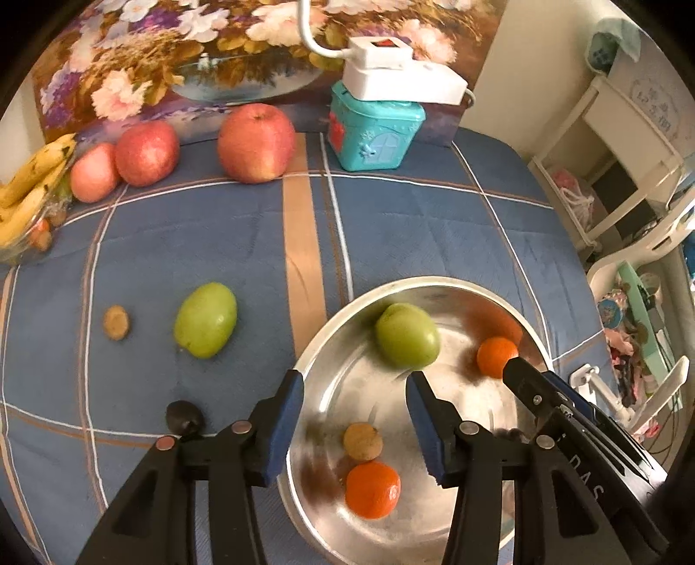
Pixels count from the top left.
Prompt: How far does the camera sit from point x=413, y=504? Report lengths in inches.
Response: 6.0 inches.

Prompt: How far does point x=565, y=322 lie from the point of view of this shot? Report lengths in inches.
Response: 9.5 inches.

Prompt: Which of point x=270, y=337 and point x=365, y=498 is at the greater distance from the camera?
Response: Point x=270, y=337.

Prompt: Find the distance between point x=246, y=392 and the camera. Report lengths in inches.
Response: 6.3 inches.

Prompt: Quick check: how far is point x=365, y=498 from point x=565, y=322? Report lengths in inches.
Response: 11.3 inches.

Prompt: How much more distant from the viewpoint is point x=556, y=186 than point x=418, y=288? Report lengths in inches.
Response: 7.0 inches.

